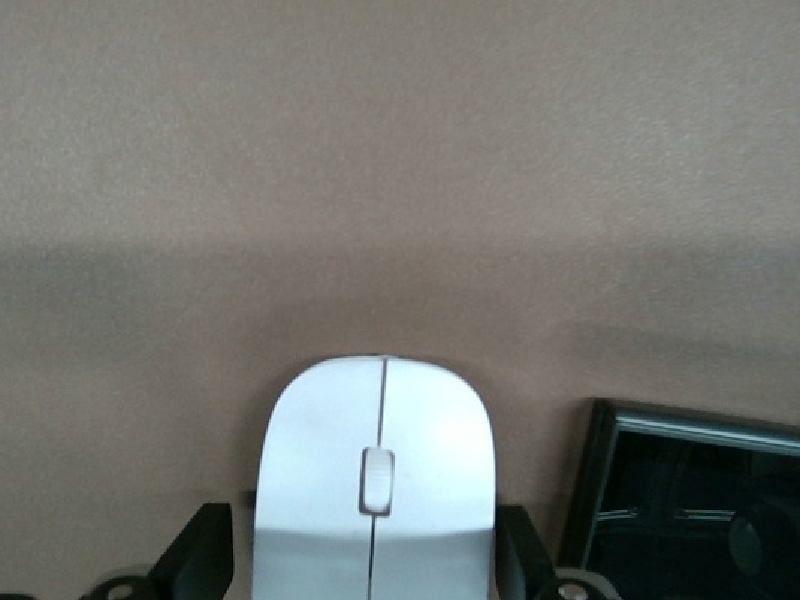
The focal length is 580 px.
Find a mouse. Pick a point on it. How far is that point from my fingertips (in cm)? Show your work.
Where the fingertips would meet: at (363, 550), depth ≈ 16.4 cm
Mouse: at (376, 496), depth ≈ 13.3 cm
Forward = object depth − fingertip depth = 13.3 − 16.4 = -3.1 cm
Right of the fingertips ≈ 0.5 cm
Down from the fingertips ≈ -2.4 cm
Total distance = √(forward² + right² + down²) = √((-3.1)² + 0.5² + (-2.4)²) = 4.0 cm
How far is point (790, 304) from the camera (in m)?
0.143
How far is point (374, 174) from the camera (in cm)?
14.1
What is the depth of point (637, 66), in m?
0.135
